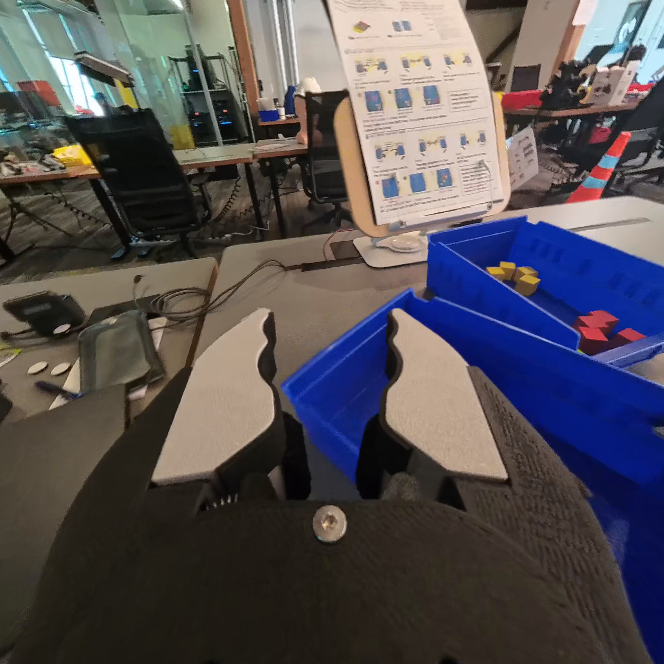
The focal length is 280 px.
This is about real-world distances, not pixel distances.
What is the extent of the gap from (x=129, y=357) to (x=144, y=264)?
7.692 ft

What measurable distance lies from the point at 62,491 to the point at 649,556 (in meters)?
0.54

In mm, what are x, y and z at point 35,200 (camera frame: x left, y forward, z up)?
(4275, 4011, 1890)

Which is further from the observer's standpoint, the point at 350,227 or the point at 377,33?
the point at 350,227

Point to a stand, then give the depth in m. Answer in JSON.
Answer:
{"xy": [503, 166], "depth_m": 0.550}

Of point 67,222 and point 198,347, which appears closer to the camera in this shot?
point 198,347

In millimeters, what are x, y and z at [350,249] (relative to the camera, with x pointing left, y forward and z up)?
(-46, 683, 202)

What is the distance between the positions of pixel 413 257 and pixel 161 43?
698.5cm

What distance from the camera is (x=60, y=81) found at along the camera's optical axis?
15.396ft

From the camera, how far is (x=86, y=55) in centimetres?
195.2

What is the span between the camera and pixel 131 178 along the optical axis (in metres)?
1.69

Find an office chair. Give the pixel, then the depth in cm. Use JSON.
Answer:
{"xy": [144, 172], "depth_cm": 166.8}

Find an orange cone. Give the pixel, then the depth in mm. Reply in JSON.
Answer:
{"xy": [603, 168], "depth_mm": 1706}

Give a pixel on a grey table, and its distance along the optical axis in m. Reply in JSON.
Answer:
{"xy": [323, 280], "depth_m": 0.581}

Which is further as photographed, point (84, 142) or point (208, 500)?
point (84, 142)

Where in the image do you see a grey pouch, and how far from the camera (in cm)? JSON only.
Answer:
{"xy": [115, 348], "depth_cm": 47.2}

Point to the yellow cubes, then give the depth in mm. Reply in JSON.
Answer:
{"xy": [517, 276], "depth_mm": 523}

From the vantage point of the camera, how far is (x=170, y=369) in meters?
0.46

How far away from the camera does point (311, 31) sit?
4796mm

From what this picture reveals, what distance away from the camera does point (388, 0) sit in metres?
0.50

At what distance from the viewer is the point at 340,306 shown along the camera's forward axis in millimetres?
508

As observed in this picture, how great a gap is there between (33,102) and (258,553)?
24.868ft

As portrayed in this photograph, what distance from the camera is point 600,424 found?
0.859 ft
